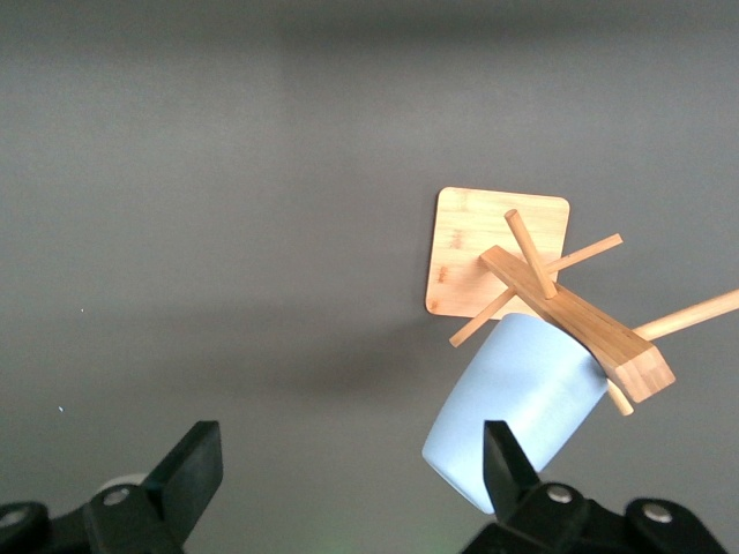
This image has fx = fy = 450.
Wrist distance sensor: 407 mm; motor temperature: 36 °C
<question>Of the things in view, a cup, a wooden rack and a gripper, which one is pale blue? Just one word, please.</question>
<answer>Cup</answer>
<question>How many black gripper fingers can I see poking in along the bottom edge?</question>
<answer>There are two black gripper fingers.</answer>
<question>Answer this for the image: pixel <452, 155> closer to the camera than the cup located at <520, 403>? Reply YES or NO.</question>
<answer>NO.</answer>
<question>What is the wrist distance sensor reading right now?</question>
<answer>The wrist distance sensor reads 407 mm.</answer>
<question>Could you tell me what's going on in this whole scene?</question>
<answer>A wooden stand with round pegs and a square base sits on a plain grey surface, with a light blue cup tilted against it. Black gripper fingers reach in from the bottom of the picture. The left side of the surface is mostly bare.</answer>
